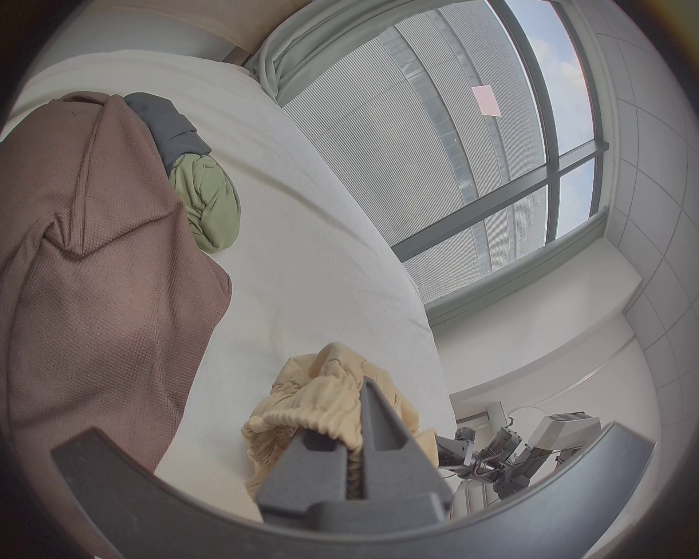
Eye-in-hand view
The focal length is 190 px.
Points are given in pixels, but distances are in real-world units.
Measure how far the spot at (311, 283) and the spot at (406, 318) are from each other. -> Around 579 mm, point to point.
how much further back is the spot at (406, 318) compared to the spot at (320, 258) -> My estimate is 390 mm.
Need the camera-distance difference: the spot at (445, 220) minus the spot at (359, 329). -> About 944 mm.
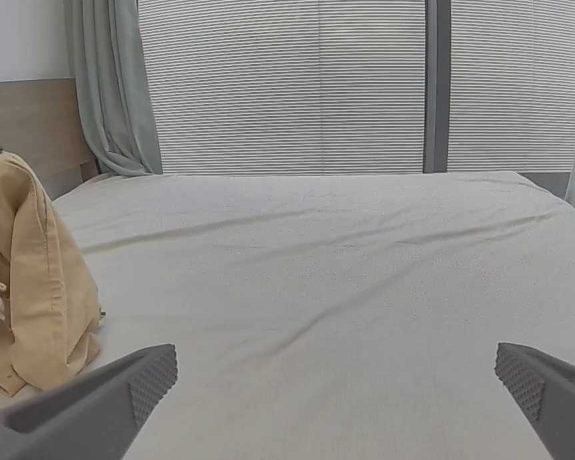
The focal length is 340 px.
Measure how far the spot at (35, 95) and the spot at (534, 170) are from each other. -> Around 2184 mm, point to point.
how much further back is the spot at (208, 160) compared to the spot at (63, 163) -> My estimate is 265 mm.
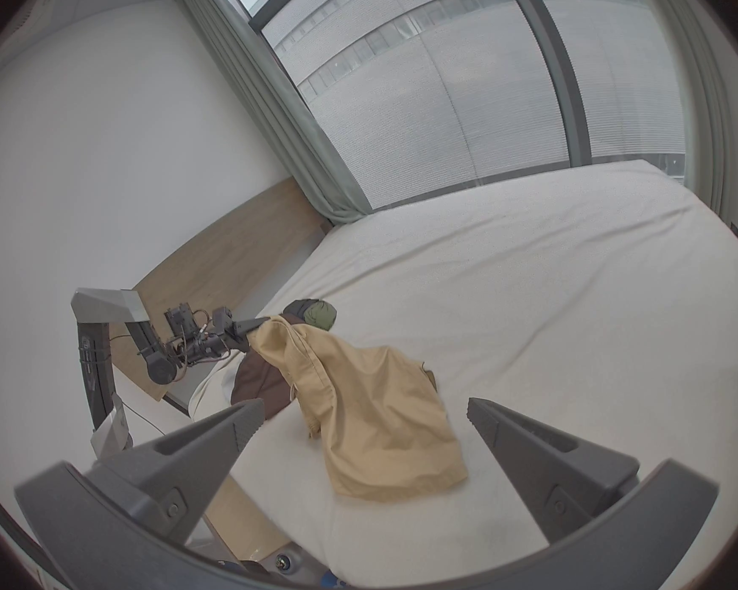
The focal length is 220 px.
Measure how far the spot at (424, 483) and the spot at (363, 132) are from each other. -> Around 1520 mm, point to point.
how much further back is the spot at (373, 207) compared to the spot at (456, 189) -> My estimate is 271 mm.
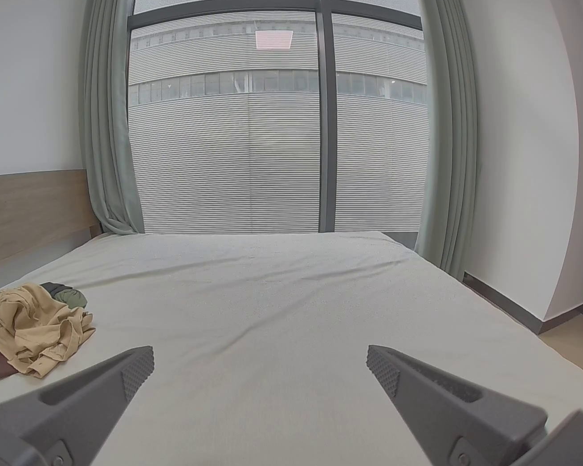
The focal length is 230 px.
Measure how far the spot at (403, 208) and the spot at (435, 227) are from each other. -> Around 262 mm, point to point.
